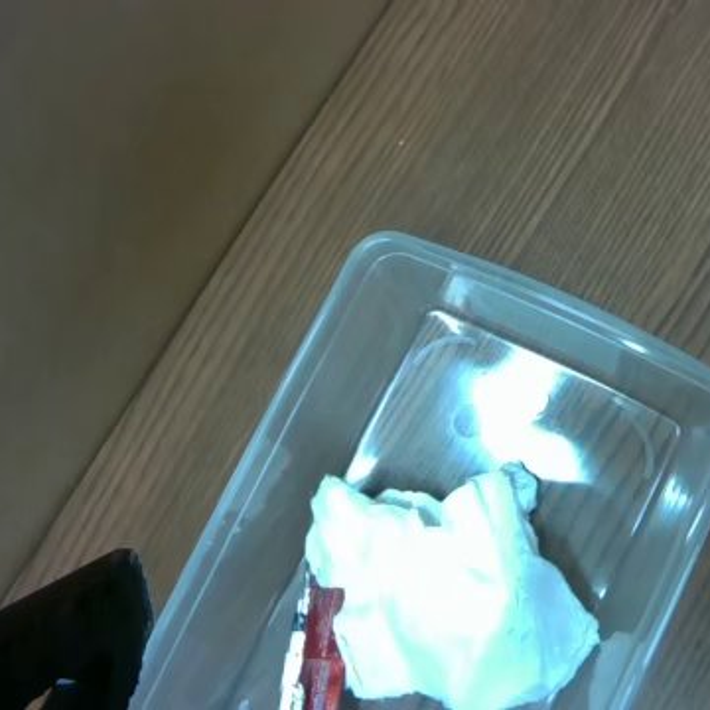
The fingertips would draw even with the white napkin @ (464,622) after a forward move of 15.9 cm.
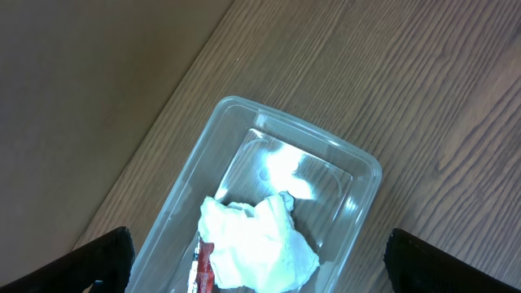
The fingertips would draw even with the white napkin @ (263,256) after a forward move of 15.9 cm.
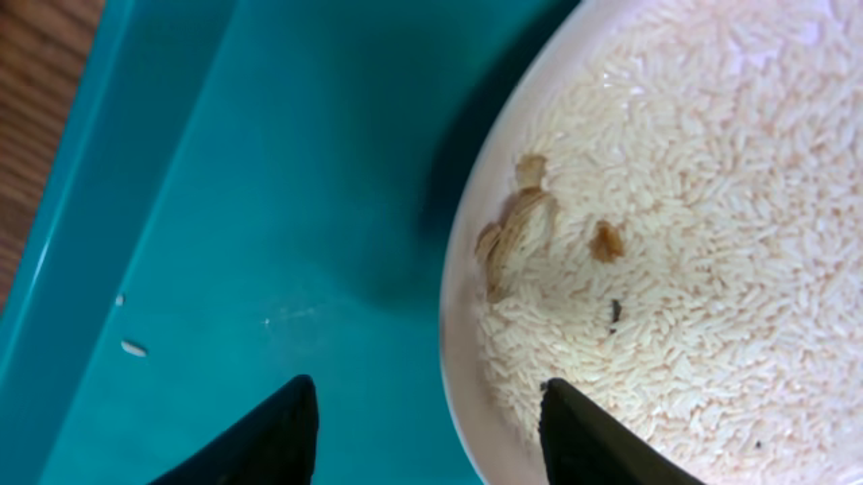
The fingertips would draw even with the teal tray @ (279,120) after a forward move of 3.9 cm.
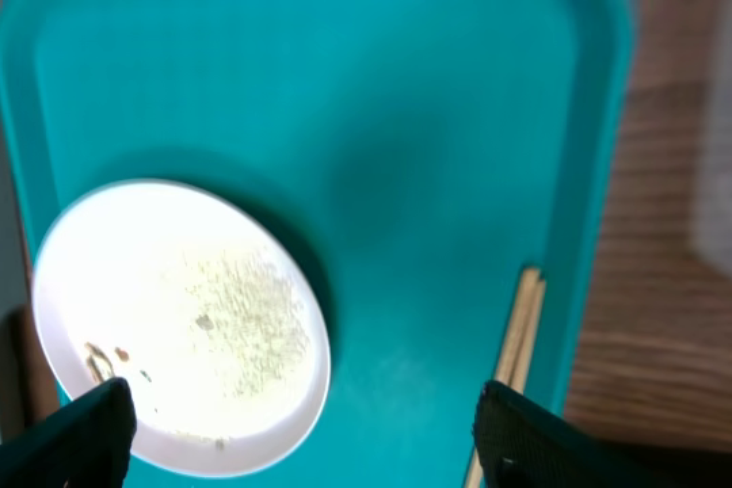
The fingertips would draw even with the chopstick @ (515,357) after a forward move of 11.0 cm.
